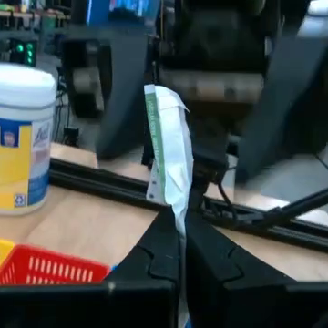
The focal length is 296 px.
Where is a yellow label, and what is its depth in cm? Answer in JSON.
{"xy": [15, 139], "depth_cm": 40.0}
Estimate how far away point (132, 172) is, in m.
0.666
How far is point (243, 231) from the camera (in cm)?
55.5
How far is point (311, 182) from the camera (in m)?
3.137
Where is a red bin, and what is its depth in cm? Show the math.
Position in the image: (48, 267)
Opposite edges: (2, 264), (104, 264)
Size in pixels = 104 − 2 = 102 px
Physical size ≈ 10.8 cm
Distance = focal length × physical size ÷ size in pixels = 296 × 10.8 ÷ 102 = 31.3 cm
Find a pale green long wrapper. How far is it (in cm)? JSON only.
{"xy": [168, 146], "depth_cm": 9.9}
